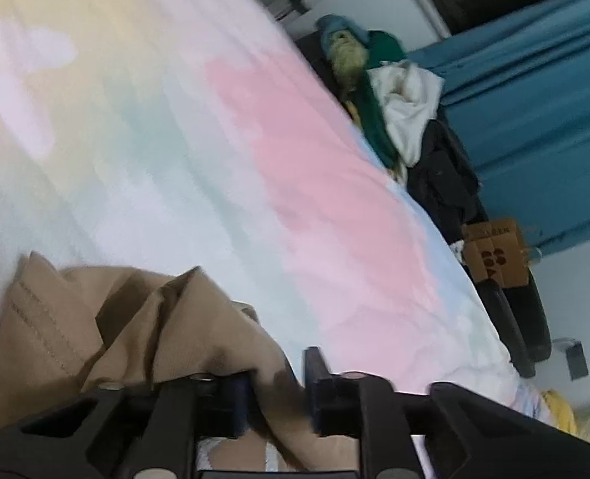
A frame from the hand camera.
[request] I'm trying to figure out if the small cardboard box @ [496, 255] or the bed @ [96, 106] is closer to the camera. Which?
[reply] The bed
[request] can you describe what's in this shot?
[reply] A dark gripper is at a piece of brown fabric on a pastel-patterned bed-like surface, with a small brown box, some piled cloth and a blue curtain-like fabric in the background.
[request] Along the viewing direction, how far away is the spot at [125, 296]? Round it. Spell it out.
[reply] Fourteen centimetres
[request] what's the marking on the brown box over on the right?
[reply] It has a dark, flower-like or paw-like print on it.
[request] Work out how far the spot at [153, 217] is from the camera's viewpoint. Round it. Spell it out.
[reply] Eighteen centimetres
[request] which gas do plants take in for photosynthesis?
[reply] Carbon dioxide
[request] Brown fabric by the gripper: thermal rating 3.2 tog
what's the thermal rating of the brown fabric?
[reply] 3.2 tog
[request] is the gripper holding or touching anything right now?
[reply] Yes, it looks to be in contact with a bunched-up piece of brown fabric.
